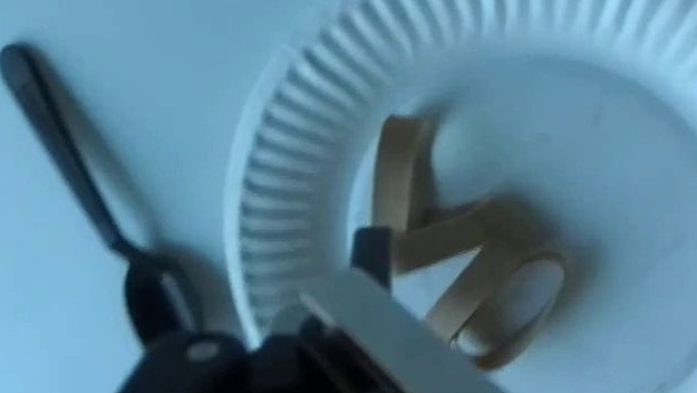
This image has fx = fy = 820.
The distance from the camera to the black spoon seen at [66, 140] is 34.5 centimetres.
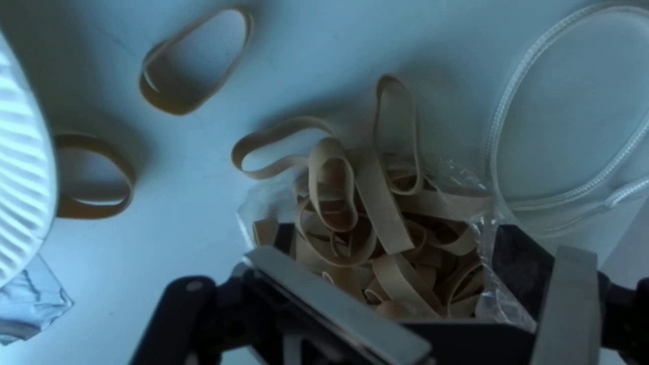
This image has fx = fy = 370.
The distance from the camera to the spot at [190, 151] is 17.9 centimetres.
